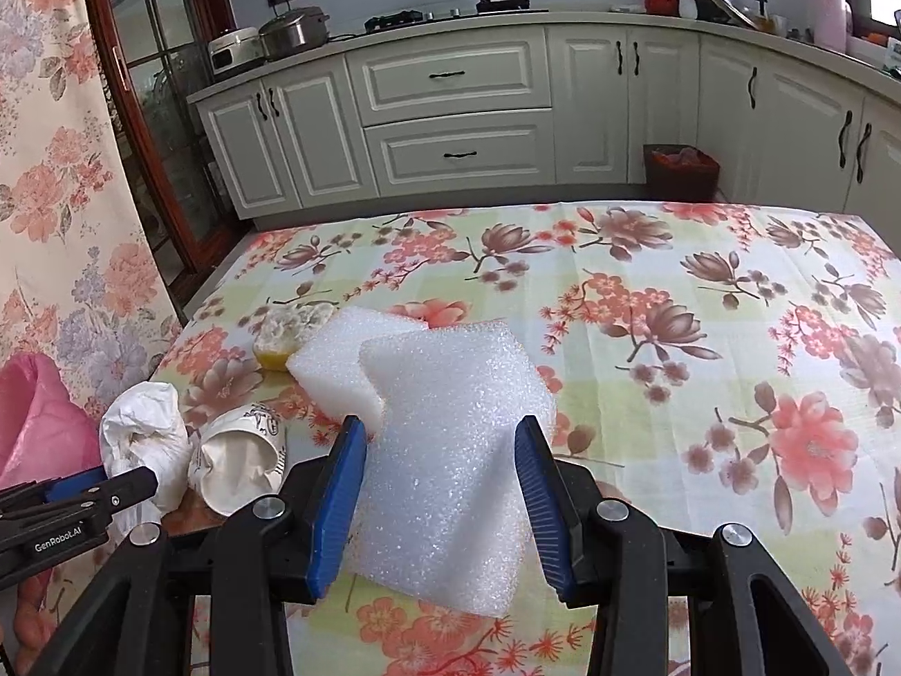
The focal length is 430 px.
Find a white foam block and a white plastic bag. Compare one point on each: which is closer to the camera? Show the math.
White foam block: at (326, 364), depth ≈ 23.2 cm
White plastic bag: at (142, 430), depth ≈ 20.4 cm
Depths: 20.4 < 23.2
Closer to the camera: white plastic bag
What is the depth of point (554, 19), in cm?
113.4
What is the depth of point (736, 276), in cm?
29.7
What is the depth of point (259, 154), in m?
1.645
